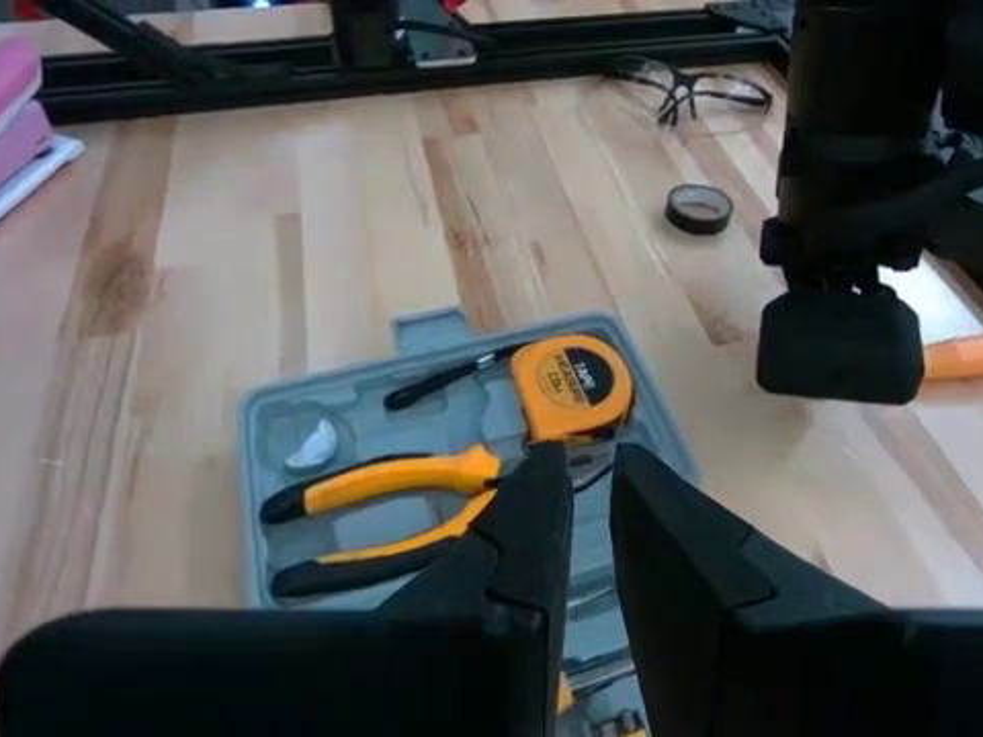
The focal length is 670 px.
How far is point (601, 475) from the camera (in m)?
0.32
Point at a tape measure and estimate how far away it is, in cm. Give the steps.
Pixel: (572, 377)
Edges: (523, 405), (628, 372)
Apparent size = sqrt((628 - 523)^2 + (405 - 372)^2) = 110 px
True size: about 5.8 cm
Depth = focal length * true size / apparent size = 670 * 5.8 / 110 = 35.3 cm
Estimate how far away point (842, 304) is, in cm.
27.8
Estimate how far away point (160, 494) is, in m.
0.32
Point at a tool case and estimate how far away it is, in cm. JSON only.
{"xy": [467, 416], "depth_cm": 34.4}
